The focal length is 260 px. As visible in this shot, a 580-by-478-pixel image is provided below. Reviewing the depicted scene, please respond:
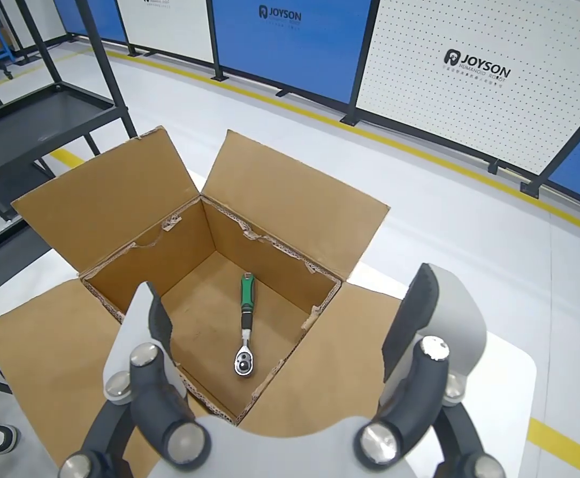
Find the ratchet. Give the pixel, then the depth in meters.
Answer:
(244,321), 0.461 meters

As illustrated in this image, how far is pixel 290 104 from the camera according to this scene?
2.35m

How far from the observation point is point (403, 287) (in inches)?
21.13

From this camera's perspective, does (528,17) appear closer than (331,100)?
Yes

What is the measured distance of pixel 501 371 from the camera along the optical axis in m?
0.43

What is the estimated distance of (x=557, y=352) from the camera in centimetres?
105.8

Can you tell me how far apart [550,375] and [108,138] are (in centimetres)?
265.1

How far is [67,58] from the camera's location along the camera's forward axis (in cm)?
236.3

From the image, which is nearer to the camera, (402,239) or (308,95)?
(402,239)

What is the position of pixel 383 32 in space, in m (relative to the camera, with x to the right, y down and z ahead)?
(0.660, -1.453, 1.832)

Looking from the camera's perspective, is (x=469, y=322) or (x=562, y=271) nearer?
(x=469, y=322)

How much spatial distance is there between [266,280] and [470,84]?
206.9 centimetres

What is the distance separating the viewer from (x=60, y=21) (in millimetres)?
2542

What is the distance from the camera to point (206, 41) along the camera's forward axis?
7.704 feet

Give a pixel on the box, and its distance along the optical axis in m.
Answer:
(291, 204), 0.391 m

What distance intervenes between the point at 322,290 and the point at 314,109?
2.27 m

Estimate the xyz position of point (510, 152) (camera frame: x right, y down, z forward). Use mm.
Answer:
(1577, -616, 1781)

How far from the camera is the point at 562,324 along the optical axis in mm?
1144

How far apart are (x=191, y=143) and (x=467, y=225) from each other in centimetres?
185.3
